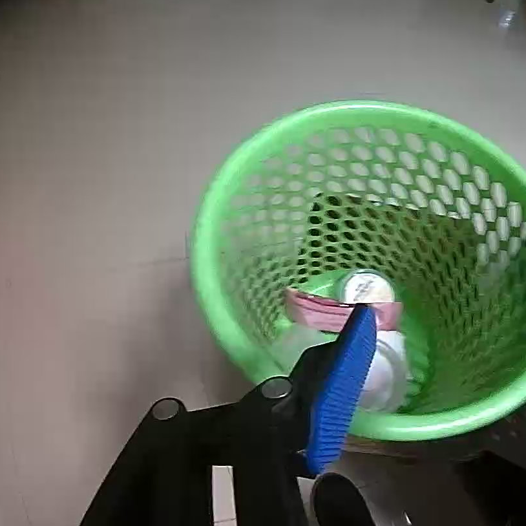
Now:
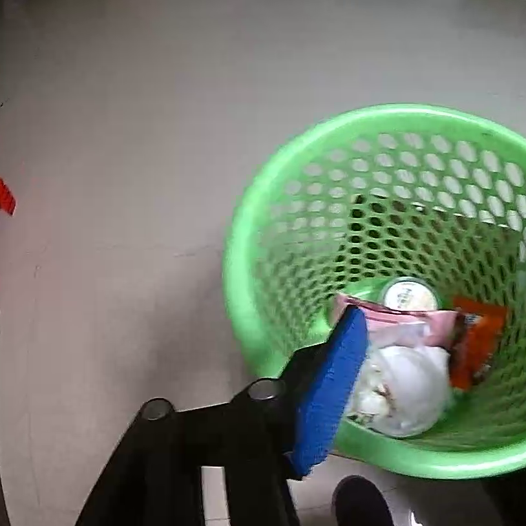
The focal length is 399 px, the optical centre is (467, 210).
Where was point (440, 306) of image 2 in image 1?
[398, 296]
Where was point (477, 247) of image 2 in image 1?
[430, 235]
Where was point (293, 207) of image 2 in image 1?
[255, 200]
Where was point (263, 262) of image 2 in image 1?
[229, 257]
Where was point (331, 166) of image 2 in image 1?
[289, 161]
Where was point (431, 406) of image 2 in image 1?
[396, 388]
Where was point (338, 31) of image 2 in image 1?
[299, 37]
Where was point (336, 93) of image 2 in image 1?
[297, 98]
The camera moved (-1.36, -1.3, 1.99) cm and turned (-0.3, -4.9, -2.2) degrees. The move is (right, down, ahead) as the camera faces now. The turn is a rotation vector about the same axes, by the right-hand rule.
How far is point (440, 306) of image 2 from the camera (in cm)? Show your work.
Same point in image 1: (398, 296)
Lens distortion: small
Corrected for the turn = (398, 296) rotated by (0.3, 4.9, 2.2) degrees = (430, 291)
Disparity in y = 291 - 306 = -15 px
Pixels from centre = 291 - 210 = 81 px
Depth = (focal length * move down - pixels from centre * move ahead) / disparity = (399 * (-1.3) - 81 * 1.99) / (-15) = (-518.7 - 161.19) / (-15) = -679.89 / (-15) = 45.3 cm
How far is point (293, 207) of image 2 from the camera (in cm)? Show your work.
Same point in image 1: (255, 200)
Lens distortion: too large to triangulate
Estimated depth: about 26.8 cm
